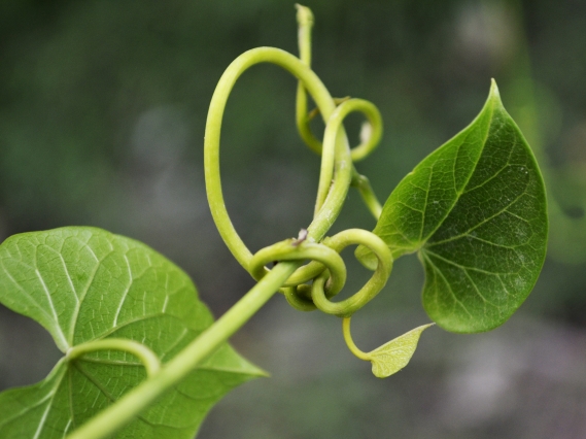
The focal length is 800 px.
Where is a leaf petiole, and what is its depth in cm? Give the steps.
Pixel: (118, 346)
Edges: (69, 348), (160, 360)
Size in the image = sqrt((160 - 69)^2 + (360 - 348)^2) = 92 px
Physical size ≈ 1.6 cm
Depth = focal length * physical size / size in the image = 800 * 1.6 / 92 = 13.9 cm
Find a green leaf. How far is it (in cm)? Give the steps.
Pixel: (471, 223)
Edges: (458, 330), (493, 82)
Size in the image = sqrt((493 - 458)^2 + (330 - 82)^2) = 250 px
Physical size ≈ 5.7 cm
Depth = focal length * physical size / size in the image = 800 * 5.7 / 250 = 18.2 cm
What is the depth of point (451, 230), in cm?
18.9
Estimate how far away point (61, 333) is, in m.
0.18
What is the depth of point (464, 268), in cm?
19.1
